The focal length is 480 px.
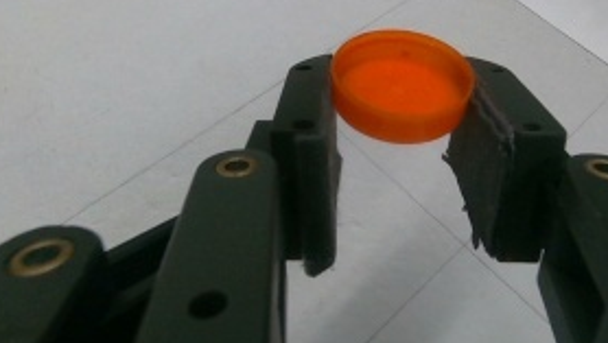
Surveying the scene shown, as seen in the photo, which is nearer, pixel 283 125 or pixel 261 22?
pixel 283 125

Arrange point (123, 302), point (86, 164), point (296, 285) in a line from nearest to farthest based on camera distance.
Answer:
point (123, 302) → point (296, 285) → point (86, 164)

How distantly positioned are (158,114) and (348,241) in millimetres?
87

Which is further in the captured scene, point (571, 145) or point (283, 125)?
point (571, 145)

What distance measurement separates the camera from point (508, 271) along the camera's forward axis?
142 mm

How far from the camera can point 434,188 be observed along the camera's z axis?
0.159 meters

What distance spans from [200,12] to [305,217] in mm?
152

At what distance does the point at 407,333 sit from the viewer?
13.7 cm

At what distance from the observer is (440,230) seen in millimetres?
151

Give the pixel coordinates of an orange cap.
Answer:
[403,84]

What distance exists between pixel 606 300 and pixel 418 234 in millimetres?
91

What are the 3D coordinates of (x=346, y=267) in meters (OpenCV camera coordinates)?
(0.014, 0.030, 0.148)

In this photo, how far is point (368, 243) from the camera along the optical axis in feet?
0.497

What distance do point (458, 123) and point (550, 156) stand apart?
0.022 meters

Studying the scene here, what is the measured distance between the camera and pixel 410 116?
0.093 m

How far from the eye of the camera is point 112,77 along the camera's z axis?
0.195 m

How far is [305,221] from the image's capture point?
0.290ft

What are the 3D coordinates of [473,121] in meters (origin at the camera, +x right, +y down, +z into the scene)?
(0.035, -0.010, 0.094)
